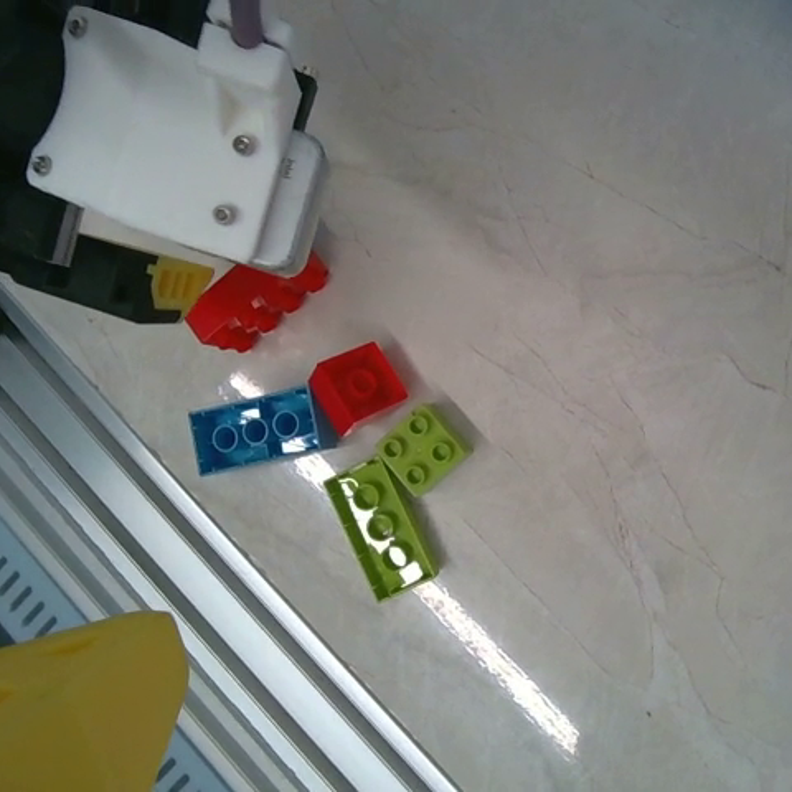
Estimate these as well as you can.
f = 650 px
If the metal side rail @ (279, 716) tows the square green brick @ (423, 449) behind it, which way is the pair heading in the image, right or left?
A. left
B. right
A
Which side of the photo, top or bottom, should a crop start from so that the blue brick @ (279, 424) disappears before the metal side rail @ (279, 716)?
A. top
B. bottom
A
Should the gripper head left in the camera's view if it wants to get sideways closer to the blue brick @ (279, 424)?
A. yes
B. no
A
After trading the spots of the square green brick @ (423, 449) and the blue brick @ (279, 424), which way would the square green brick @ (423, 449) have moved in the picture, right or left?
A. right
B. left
B
